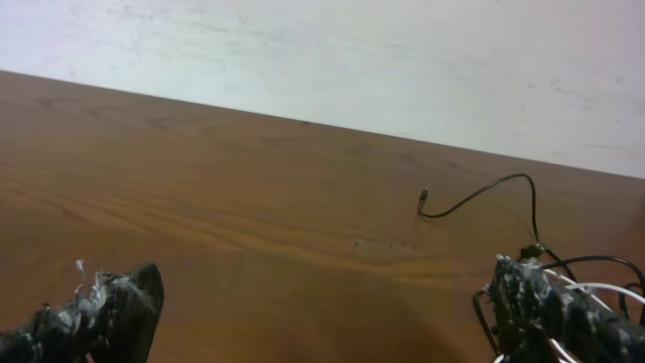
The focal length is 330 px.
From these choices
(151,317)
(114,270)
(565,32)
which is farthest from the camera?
(565,32)

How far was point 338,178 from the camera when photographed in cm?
46.1

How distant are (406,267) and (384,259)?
2.4cm

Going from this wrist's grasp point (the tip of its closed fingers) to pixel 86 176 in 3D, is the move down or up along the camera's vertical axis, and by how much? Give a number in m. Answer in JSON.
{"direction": "up", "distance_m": 0.039}

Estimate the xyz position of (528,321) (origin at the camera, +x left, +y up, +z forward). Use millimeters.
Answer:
(-52, -35, 80)

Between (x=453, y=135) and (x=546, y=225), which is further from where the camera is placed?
(x=453, y=135)

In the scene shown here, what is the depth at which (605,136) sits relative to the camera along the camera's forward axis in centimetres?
57.4

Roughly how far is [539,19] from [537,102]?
0.439 feet

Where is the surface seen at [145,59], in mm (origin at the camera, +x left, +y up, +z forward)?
(321, 222, 599)

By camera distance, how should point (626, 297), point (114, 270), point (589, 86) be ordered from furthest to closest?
point (589, 86), point (626, 297), point (114, 270)

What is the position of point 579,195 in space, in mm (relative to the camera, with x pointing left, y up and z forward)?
(-408, -24, 507)

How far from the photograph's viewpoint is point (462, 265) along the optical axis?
0.347 metres

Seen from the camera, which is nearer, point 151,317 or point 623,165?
point 151,317

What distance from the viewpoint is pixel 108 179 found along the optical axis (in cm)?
39.8

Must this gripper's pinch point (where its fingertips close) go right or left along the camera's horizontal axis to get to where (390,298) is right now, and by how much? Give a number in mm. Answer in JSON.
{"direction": "right", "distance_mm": 66}

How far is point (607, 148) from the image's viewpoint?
58.3 centimetres

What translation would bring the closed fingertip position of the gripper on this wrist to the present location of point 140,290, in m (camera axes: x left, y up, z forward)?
(0.046, 0.006, -0.010)

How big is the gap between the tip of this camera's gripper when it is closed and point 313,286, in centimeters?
21.7

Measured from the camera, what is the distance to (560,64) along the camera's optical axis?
0.525 m

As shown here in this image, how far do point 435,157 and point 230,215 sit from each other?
0.361 metres

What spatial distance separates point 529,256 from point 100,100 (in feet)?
2.330

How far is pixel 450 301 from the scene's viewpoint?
30.6cm

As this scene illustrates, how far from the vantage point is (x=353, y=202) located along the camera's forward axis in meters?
0.421

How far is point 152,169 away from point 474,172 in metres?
0.479

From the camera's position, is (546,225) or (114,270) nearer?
(114,270)

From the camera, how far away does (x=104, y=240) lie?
317mm

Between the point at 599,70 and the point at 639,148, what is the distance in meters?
0.178
